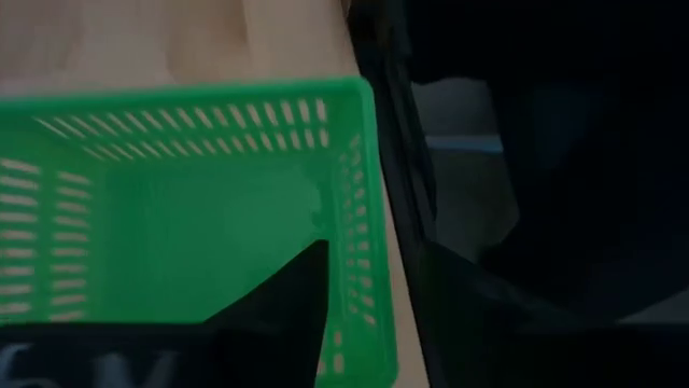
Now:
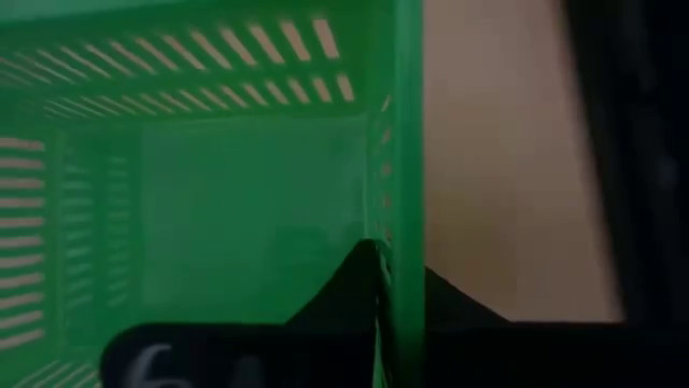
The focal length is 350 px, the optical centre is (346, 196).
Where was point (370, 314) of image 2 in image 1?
on the gripper
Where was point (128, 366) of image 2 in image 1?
on the gripper
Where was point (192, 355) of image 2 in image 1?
on the gripper
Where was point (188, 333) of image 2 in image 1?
on the gripper
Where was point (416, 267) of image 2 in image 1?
on the gripper
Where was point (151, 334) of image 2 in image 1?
on the gripper
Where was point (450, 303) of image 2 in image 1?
on the gripper
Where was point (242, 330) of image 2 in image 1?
on the gripper
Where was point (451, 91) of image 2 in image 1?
hidden
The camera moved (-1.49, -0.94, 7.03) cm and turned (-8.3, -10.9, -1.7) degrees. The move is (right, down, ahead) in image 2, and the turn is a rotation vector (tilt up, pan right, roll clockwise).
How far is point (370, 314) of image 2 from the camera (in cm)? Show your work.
Same point in image 1: it moves with the camera, so can't triangulate
Depth by eye ≈ 6.3 cm
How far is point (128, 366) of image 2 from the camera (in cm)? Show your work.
Same point in image 1: it moves with the camera, so can't triangulate
Depth by eye ≈ 3.4 cm
